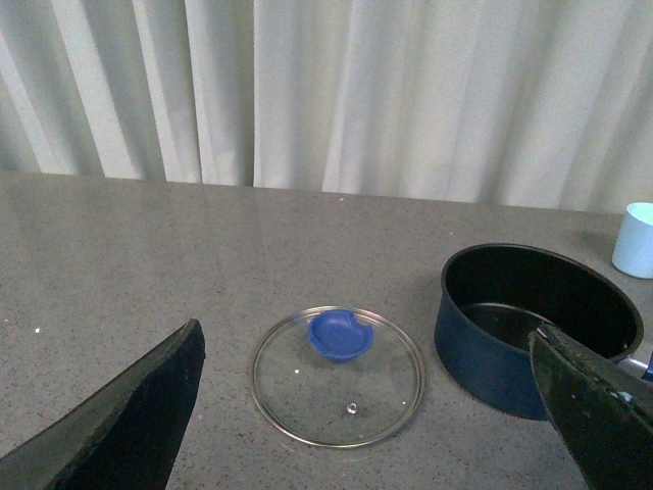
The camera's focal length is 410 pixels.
1. Would a ruler show the lid near (339, 378) as wider than 71 mm? Answer yes or no.
yes
2. Depth reading at the cup near (634, 247) in millimetres? Digits only.
530
3. What distance separates the cup near (634, 247) from the lid near (339, 378) in millimetres? Digits only.
435
4. What's the depth of the lid near (339, 378) in this frame in millimetres? Digits only.
392
